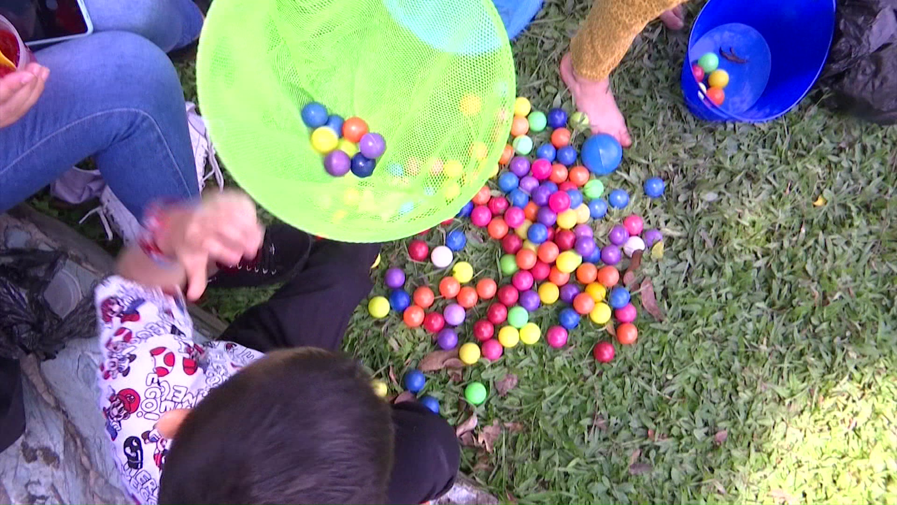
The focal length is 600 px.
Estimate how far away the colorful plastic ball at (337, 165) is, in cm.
150.3
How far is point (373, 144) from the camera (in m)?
1.52
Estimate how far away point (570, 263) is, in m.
1.72
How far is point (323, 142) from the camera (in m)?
1.52
